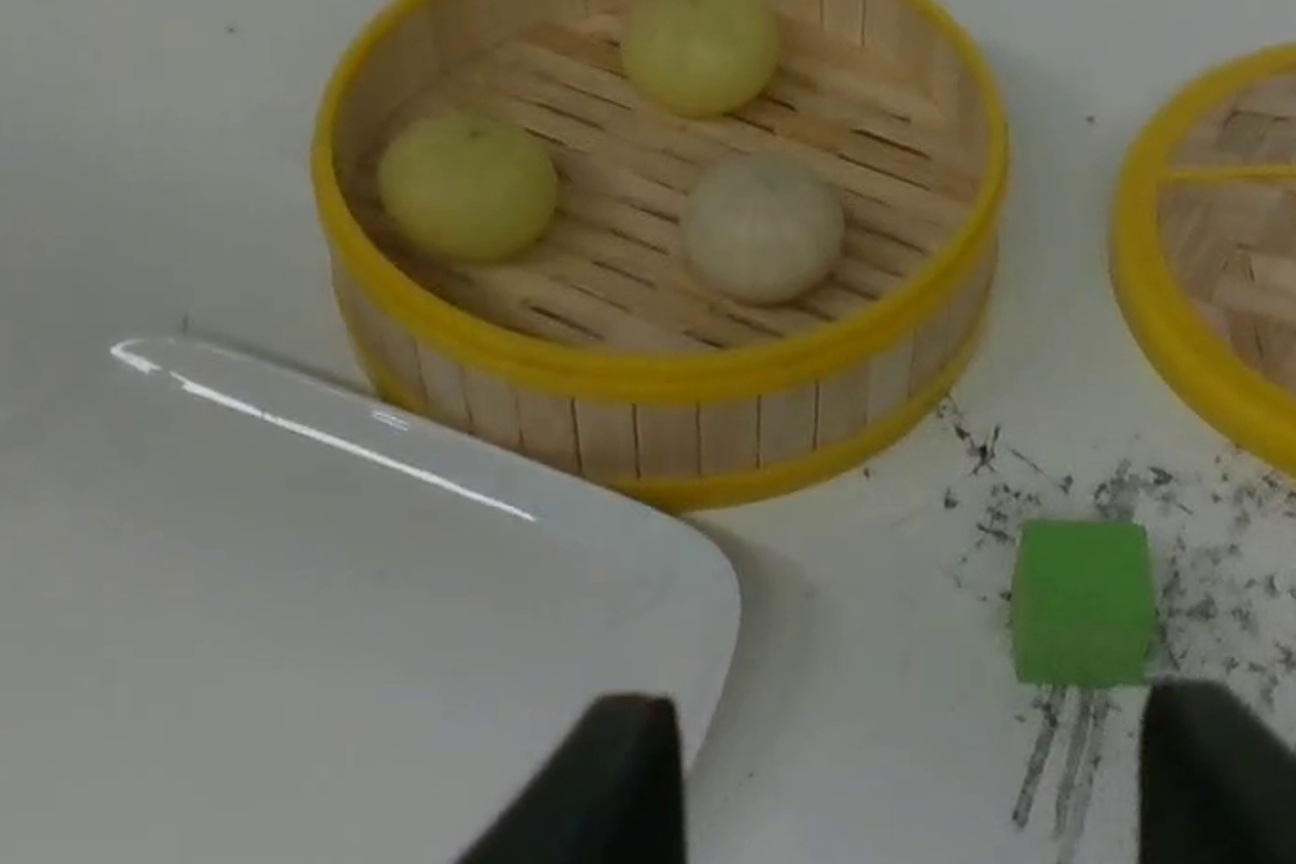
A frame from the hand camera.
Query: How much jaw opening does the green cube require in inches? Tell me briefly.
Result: About 1.6 inches, judging by the image.
